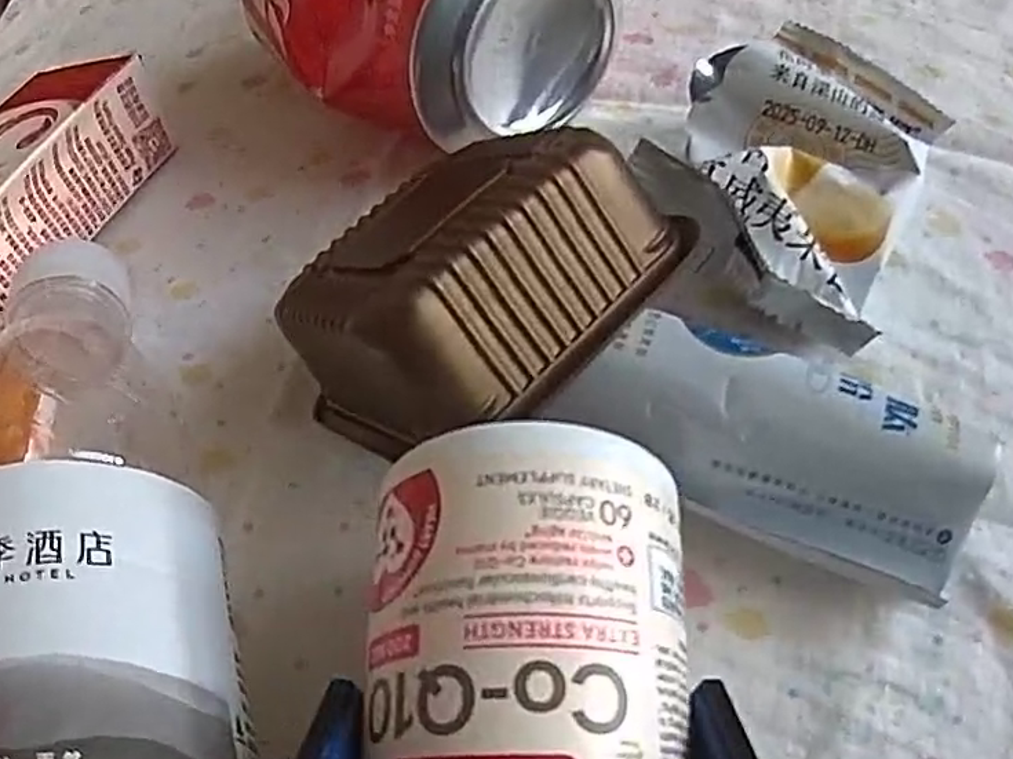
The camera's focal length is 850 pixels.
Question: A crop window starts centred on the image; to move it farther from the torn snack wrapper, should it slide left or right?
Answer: left

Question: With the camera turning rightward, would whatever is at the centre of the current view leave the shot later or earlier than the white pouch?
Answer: earlier

